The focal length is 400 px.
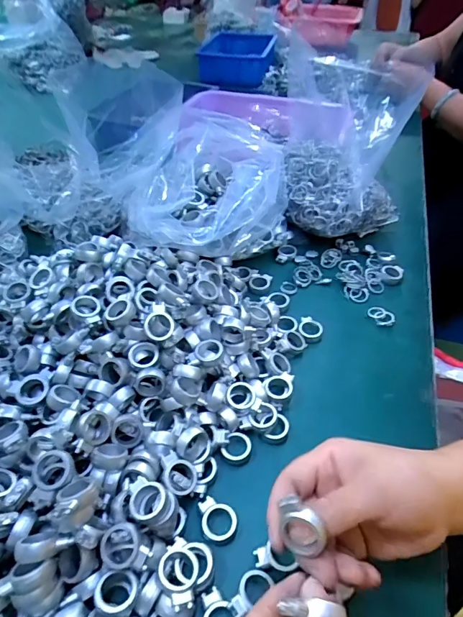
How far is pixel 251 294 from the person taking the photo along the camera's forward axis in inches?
19.26

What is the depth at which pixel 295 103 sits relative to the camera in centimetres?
74.4

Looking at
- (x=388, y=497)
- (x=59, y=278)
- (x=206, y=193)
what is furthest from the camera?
(x=206, y=193)

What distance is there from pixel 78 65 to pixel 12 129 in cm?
26.2

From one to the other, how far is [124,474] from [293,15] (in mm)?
1235

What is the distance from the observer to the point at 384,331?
44.9 cm

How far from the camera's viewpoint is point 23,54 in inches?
38.69

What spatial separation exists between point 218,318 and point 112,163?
0.366 metres

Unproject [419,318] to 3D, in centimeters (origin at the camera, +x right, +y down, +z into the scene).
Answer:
(21.4, 1.1, 46.0)

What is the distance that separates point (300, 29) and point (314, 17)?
0.048 metres

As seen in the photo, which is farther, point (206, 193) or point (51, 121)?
point (51, 121)

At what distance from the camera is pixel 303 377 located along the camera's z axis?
0.399m

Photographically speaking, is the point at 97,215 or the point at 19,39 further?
the point at 19,39

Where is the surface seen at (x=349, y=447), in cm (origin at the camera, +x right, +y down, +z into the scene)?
(7.7, 9.0, 26.2)

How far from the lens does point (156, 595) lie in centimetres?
25.8

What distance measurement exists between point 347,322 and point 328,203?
0.158m

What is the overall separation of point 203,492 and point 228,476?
2.5 cm

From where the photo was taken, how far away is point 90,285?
0.389 meters

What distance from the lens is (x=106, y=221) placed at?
21.19 inches

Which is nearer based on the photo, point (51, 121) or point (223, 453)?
point (223, 453)

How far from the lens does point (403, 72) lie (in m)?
0.847

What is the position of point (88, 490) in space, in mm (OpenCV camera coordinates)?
(-94, 120, 265)

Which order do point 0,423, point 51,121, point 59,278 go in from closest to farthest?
point 0,423 → point 59,278 → point 51,121
